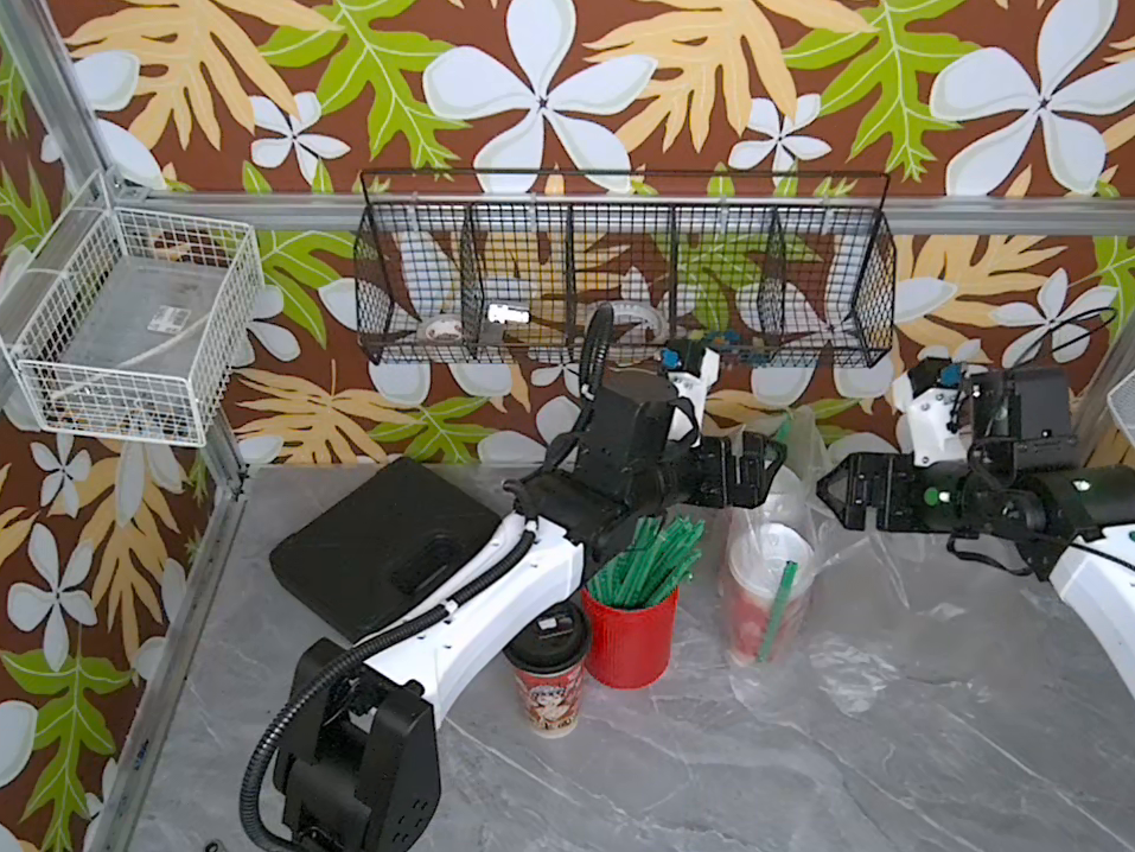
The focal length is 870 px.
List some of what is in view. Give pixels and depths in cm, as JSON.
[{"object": "black wire basket", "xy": [515, 266], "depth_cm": 101.1}, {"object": "white wire basket", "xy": [120, 320], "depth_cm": 88.0}]
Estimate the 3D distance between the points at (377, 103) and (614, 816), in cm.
77.0
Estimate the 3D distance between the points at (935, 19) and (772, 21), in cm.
15.1
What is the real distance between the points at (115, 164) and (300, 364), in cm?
29.5
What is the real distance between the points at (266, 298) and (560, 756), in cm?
65.0
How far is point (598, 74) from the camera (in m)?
0.85
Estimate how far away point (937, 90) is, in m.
0.86
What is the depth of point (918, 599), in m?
1.06
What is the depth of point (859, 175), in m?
0.93
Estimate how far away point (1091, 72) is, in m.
0.85
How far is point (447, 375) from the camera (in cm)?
114.9
